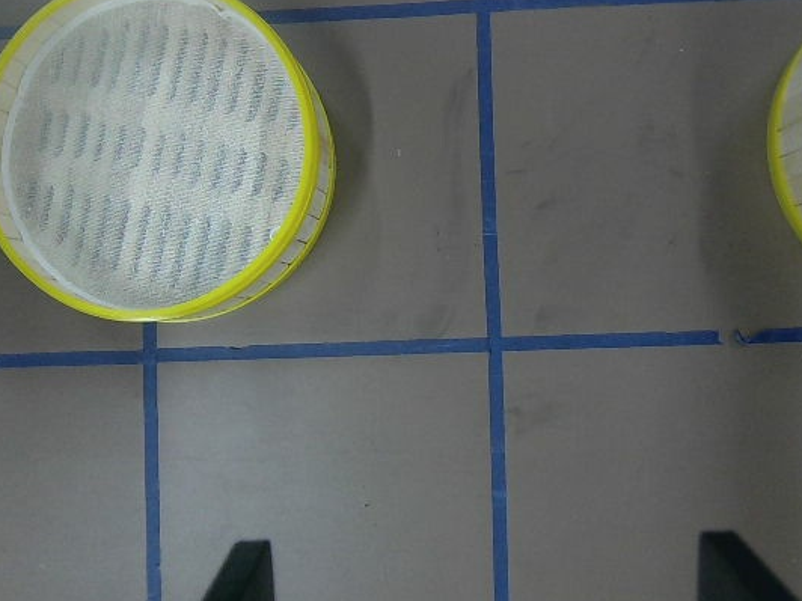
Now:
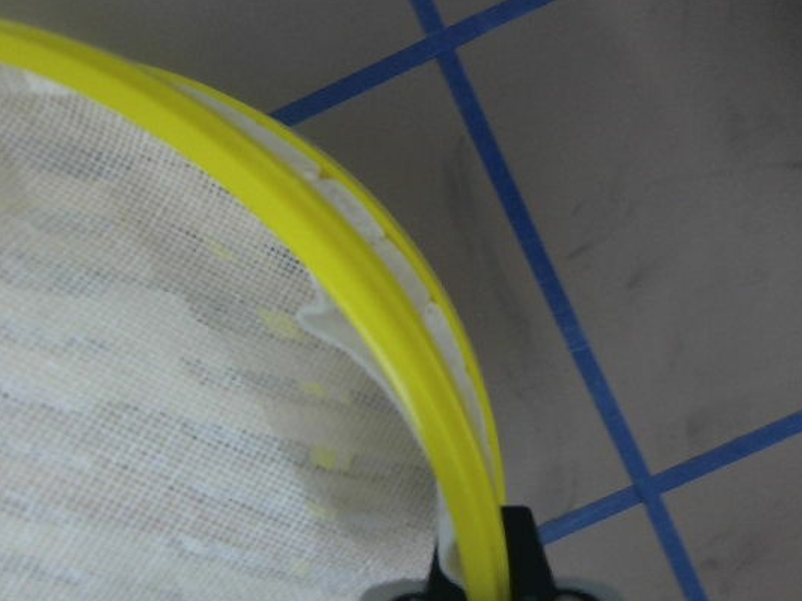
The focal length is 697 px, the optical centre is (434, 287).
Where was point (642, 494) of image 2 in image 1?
[490, 346]
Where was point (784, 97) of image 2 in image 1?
[685, 127]
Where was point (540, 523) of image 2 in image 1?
[415, 338]
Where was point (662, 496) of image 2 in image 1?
[503, 353]
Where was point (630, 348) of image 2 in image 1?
[522, 247]
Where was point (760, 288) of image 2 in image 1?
[621, 243]
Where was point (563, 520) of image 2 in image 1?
[431, 342]
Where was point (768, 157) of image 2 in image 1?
[659, 161]
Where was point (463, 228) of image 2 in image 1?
[448, 126]
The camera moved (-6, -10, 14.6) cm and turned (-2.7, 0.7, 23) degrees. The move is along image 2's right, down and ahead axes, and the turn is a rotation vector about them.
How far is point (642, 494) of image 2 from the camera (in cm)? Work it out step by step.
Same point in image 1: (490, 346)
Lens distortion: small
Without the rotation = (490, 346) rotated by (2.7, -0.7, -23) degrees = (494, 289)
Disparity in y = 289 - 494 = -205 px
Pixels from centre = 289 - 287 = 2 px
Depth = (focal length × move down - pixels from centre × move ahead) / disparity = (697 × (-10) - 2 × 14.6) / (-205) = (-6970 - 29.2) / (-205) = -6999.2 / (-205) = 34.1 cm
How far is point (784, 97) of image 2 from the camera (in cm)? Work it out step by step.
Same point in image 1: (685, 127)
Lens distortion: small
Without the rotation = (685, 127) rotated by (2.7, -0.7, -23) degrees = (590, 8)
Disparity in x = 590 - 784 = -194 px
Pixels from centre = 590 - 434 = 156 px
Depth = (focal length × move right - pixels from centre × move ahead) / disparity = (697 × (-6) - 156 × 14.6) / (-194) = (-4182 - 2277.6) / (-194) = -6459.6 / (-194) = 33.3 cm
